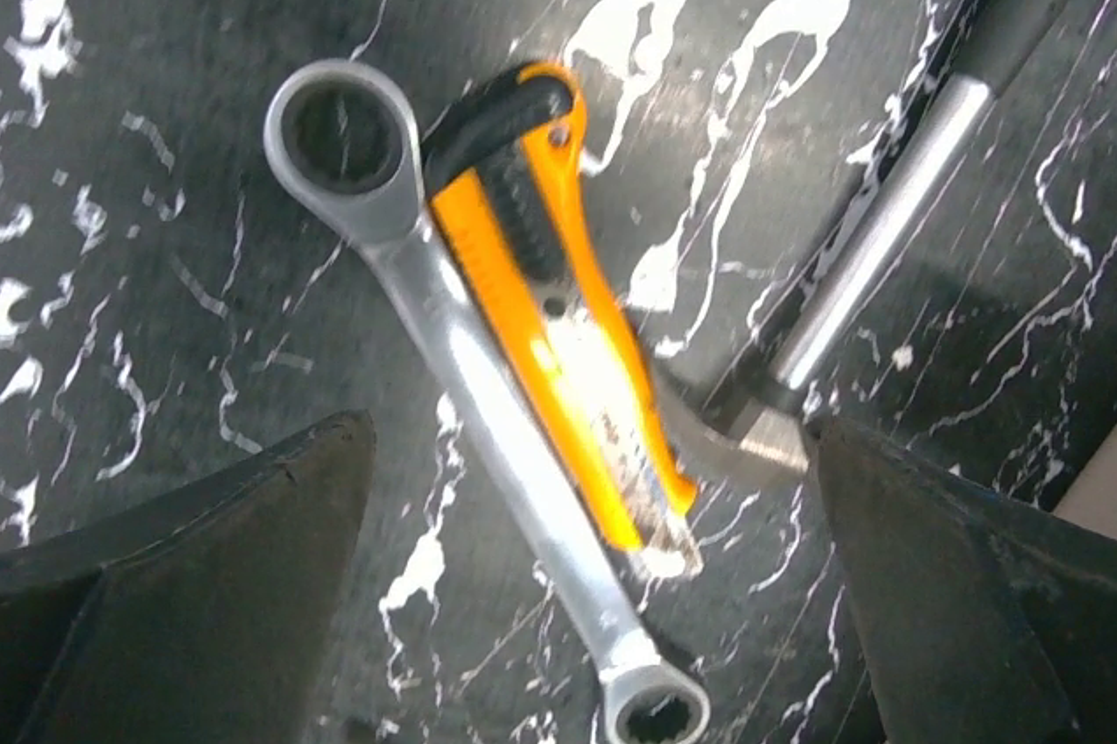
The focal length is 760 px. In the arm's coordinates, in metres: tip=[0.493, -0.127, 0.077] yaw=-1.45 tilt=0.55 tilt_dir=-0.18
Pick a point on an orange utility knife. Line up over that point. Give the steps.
Orange utility knife: at (569, 353)
Going straight down, the gripper lands at: (565, 355)
Error right in the image: about 0.001 m
Error up in the image: about 0.000 m
Image right, in the arm's axes = (cos(yaw), sin(yaw)) = (cos(-1.45), sin(-1.45)) = (0.121, -0.993)
Image up, in the arm's axes = (-sin(yaw), cos(yaw)) = (0.993, 0.121)
Move = error right * image right + error up * image up = 0.001 * (0.121, -0.993) + 0.000 * (0.993, 0.121) = (0.000, -0.001) m
Target = tip + move = (0.493, -0.127) + (0.000, -0.001) = (0.493, -0.128) m
Length of the move = sqrt(0.000^2 + (-0.001)^2) = 0.001 m
Lined up already (within 0.02 m)? 0.001 < 0.02, so yes
